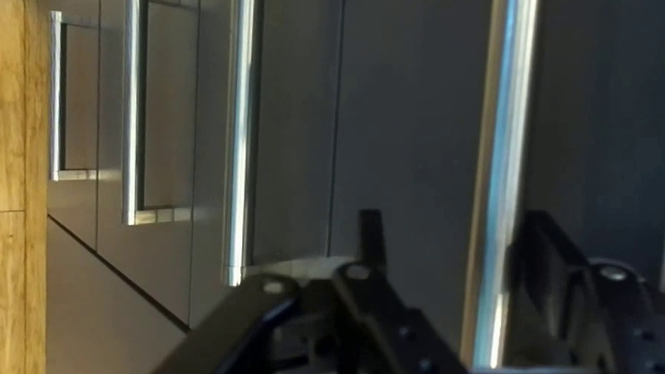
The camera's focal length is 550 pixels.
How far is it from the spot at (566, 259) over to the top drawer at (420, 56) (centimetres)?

About 11.4 centimetres, straight-line.

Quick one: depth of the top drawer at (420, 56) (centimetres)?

That's 22.0 centimetres.

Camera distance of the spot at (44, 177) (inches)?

Roughly 33.3 inches from the viewpoint.

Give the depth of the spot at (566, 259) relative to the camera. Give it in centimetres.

The camera is 13.2 centimetres from the spot at (566, 259).

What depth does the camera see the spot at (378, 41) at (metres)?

I'd say 0.238 metres.

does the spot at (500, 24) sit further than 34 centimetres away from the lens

No.

